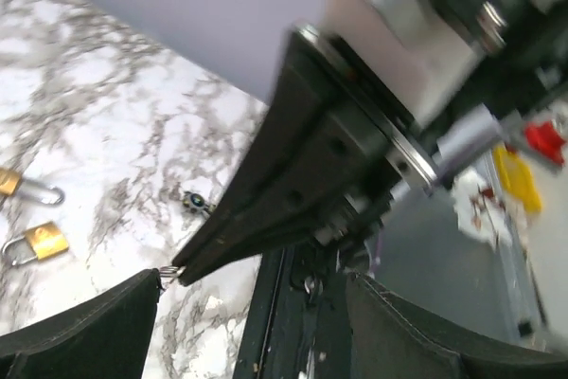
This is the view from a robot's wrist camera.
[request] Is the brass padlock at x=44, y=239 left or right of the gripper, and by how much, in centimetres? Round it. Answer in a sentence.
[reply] Compared with the fingertips, the brass padlock at x=44, y=239 sits off to the side by 23 cm left.
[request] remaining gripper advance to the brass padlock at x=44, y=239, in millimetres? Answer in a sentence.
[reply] The gripper's remaining advance to be level with the brass padlock at x=44, y=239 is 162 mm.
